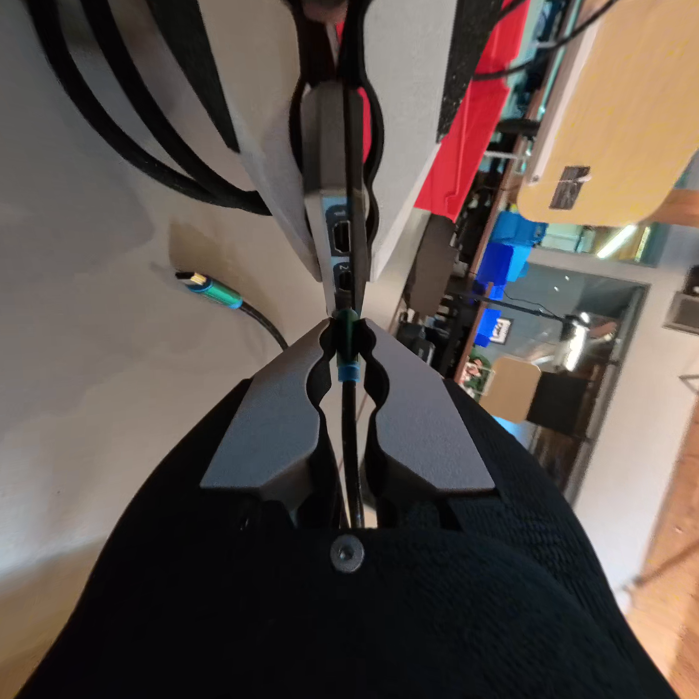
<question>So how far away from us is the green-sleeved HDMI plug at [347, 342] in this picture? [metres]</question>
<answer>0.130 m</answer>
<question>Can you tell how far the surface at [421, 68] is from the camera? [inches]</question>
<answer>3.3 in</answer>
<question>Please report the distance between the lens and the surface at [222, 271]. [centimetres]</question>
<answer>19.3 cm</answer>
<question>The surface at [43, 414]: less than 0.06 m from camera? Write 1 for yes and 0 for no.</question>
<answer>0</answer>
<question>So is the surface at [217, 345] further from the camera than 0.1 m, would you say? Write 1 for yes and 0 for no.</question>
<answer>1</answer>
